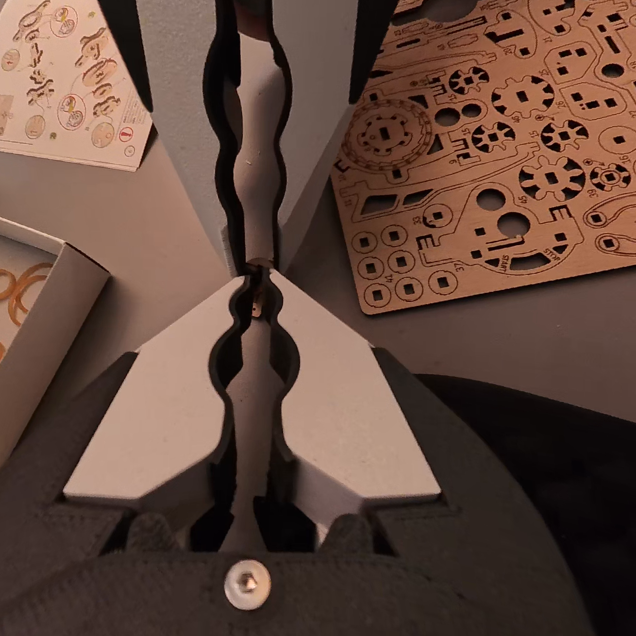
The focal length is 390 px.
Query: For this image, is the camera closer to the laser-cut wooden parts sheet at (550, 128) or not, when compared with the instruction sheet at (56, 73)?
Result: yes
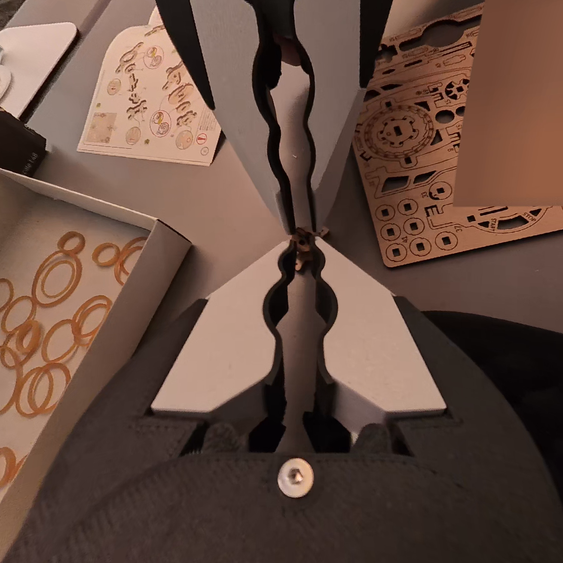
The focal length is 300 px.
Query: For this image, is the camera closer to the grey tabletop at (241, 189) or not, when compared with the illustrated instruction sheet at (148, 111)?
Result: yes
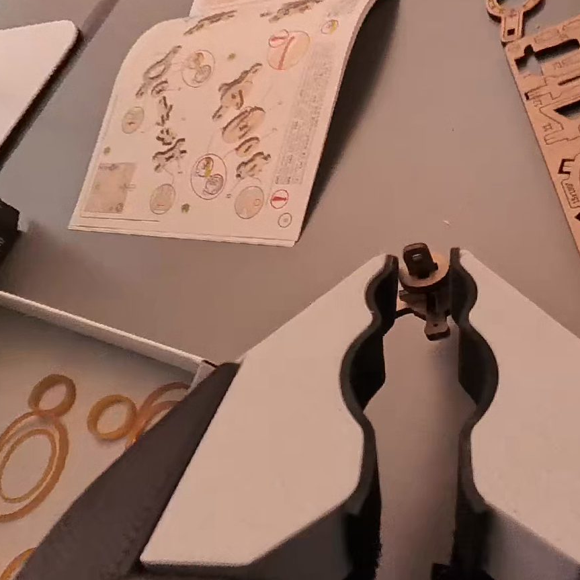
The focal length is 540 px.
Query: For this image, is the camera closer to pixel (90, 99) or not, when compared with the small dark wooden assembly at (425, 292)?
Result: no
